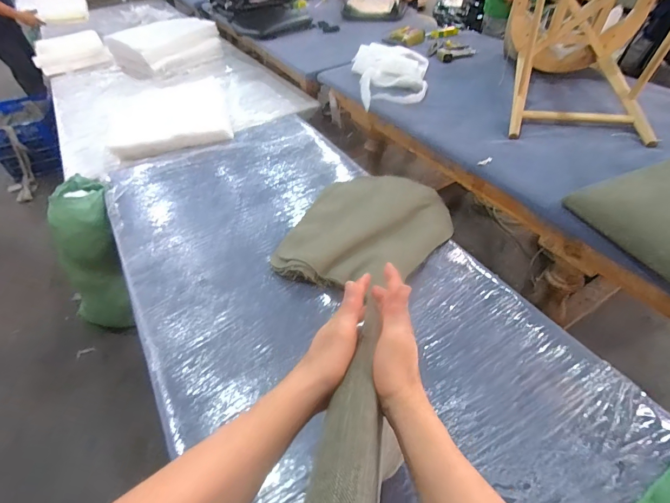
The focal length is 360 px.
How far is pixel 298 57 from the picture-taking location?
2.05 meters

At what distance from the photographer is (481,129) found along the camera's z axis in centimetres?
129.8

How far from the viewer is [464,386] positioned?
2.571 ft

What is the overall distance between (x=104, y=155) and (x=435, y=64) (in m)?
1.57

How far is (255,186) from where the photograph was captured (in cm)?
137.5

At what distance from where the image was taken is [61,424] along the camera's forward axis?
1463 millimetres

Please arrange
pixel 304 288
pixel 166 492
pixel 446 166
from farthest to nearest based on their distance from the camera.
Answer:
pixel 446 166 → pixel 304 288 → pixel 166 492

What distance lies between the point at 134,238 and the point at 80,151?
0.88 metres

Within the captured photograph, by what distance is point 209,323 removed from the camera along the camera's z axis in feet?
3.09

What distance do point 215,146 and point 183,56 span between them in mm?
1083

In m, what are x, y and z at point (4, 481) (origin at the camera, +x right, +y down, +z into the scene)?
(-1.208, 0.836, 1.316)

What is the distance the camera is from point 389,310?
1.265 ft

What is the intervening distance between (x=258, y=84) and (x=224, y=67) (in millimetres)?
477

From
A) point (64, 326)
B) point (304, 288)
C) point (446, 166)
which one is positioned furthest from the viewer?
point (64, 326)

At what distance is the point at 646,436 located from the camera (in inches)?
27.37

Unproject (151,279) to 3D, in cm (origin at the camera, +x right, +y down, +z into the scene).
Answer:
(-54.0, 8.4, 106.4)

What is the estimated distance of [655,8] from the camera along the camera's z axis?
4.803ft

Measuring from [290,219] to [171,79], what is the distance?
153.8 cm

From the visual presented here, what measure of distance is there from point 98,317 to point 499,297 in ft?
5.47

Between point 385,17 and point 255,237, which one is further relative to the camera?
point 385,17

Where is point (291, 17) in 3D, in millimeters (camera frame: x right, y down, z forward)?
(-283, -1539, 2372)

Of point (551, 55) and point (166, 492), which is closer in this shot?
point (166, 492)

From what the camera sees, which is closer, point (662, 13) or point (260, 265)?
point (260, 265)
